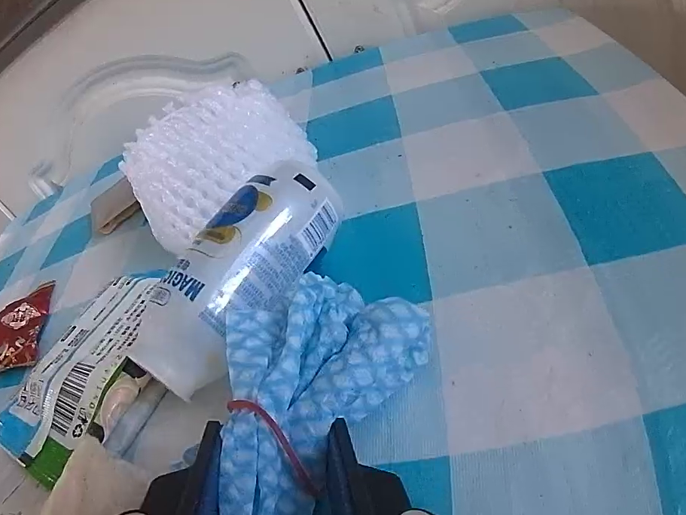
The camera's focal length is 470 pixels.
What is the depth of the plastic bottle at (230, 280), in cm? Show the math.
Actual size ≈ 9.3 cm
Endpoints: (152, 375), (320, 173)
Size in pixels = sqrt((320 - 152)^2 + (375 - 173)^2) = 263 px
Depth = focal length * actual size / size in pixels = 470 * 9.3 / 263 = 16.6 cm
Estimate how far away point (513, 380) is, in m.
0.121
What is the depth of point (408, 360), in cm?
13.4
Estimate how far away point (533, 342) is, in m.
0.125
